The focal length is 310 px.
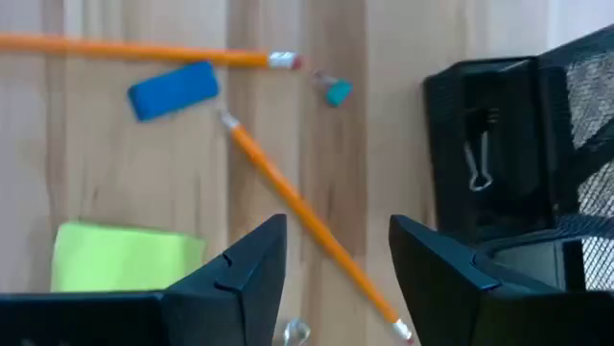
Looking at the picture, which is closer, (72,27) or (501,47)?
(72,27)

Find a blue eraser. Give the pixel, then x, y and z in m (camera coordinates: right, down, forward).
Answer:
[173,90], at (-0.078, -0.046, 0.174)

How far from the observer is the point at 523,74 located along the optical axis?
0.19m

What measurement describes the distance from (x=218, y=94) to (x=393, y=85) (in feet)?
0.36

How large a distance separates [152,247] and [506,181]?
219mm

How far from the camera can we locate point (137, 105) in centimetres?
17.2

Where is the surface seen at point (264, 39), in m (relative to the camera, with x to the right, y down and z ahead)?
(-0.029, -0.080, 0.186)

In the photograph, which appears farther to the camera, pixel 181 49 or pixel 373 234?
pixel 373 234

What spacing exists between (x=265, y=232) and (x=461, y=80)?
158 mm

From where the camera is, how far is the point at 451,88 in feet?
0.61

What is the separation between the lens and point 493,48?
8.25 inches

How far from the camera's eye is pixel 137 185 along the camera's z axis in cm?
17.8

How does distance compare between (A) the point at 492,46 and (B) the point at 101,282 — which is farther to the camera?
(A) the point at 492,46

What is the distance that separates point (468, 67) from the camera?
0.18 meters

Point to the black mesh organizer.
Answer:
(519, 144)

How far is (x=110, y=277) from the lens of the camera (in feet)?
0.55

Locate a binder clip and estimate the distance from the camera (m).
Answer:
(477,153), 0.200 m

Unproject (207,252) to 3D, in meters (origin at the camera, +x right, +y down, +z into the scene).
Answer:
(-0.062, 0.047, 0.184)

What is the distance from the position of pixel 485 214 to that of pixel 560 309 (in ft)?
0.58

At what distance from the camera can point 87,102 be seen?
173 mm

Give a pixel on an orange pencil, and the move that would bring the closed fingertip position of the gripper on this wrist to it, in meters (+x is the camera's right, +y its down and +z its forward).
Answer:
(307, 226), offset (-0.014, 0.014, 0.083)
